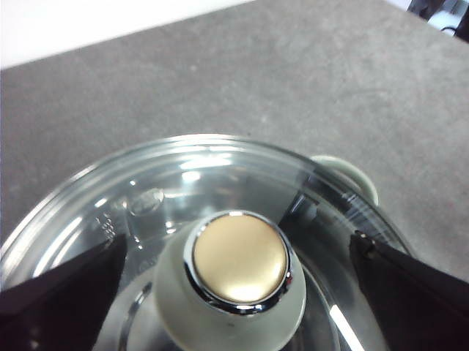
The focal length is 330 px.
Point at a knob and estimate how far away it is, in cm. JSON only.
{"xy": [238, 267], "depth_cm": 14.2}
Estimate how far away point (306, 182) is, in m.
0.260
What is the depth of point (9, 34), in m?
0.460
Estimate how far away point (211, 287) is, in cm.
13.5
